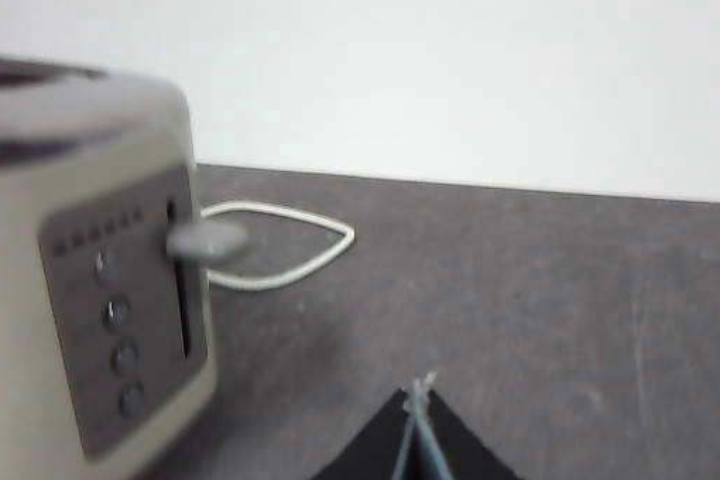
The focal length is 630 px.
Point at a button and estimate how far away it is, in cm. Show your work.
Pixel: (130, 403)
Endpoints: (131, 381), (131, 417)
Apparent span = 417 - 381 = 36 px
True span ≈ 1.5 cm
Depth = focal length · true span / apparent span = 630 · 1.5 / 36 = 26.2 cm
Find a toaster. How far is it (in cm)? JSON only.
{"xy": [91, 364], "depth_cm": 24.1}
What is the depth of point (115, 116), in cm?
24.1
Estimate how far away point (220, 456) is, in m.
0.325
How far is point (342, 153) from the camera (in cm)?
75.2
